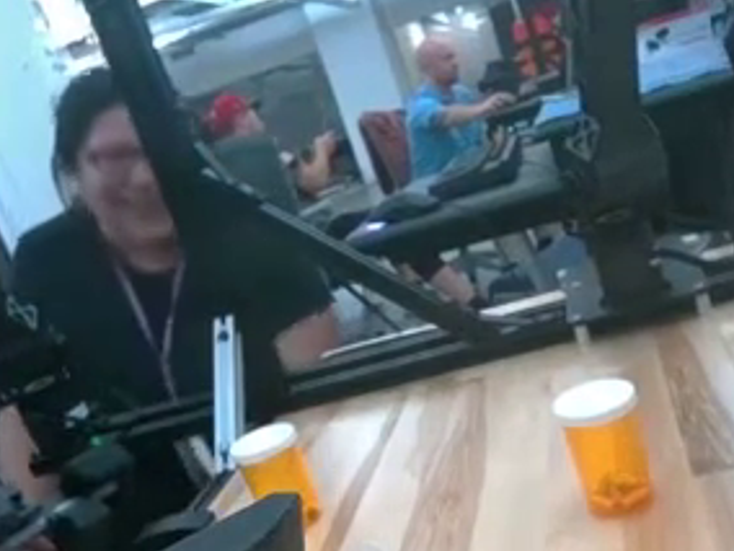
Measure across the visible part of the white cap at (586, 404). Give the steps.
True size ≈ 4.4 cm
Edges: (553, 411), (634, 395)
Size in the image = √((634 - 553)² + (411 - 395)²) = 83 px
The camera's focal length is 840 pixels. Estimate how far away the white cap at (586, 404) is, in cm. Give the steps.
Depth = focal length · true size / size in the image = 840 · 4.4 / 83 = 44.5 cm
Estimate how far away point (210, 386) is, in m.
0.855
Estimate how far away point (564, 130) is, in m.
0.687
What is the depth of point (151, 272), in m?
0.883
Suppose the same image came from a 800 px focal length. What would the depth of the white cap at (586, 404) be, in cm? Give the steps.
Depth = focal length · true size / size in the image = 800 · 4.4 / 83 = 42.4 cm
